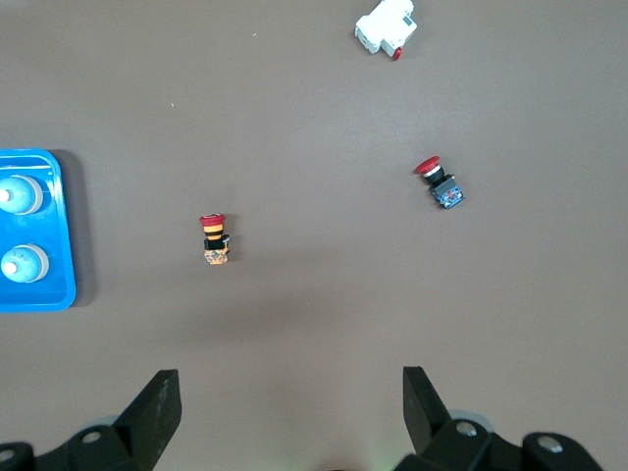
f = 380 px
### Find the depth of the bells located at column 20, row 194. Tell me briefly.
The bells located at column 20, row 194 sits about 58.6cm away.

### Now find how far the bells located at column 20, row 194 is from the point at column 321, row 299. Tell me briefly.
Around 50.2cm.

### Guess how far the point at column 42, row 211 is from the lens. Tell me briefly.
It's roughly 62.5cm from the lens.

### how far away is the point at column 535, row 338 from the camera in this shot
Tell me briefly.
Around 62.3cm.

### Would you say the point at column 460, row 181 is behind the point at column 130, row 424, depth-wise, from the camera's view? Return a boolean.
True

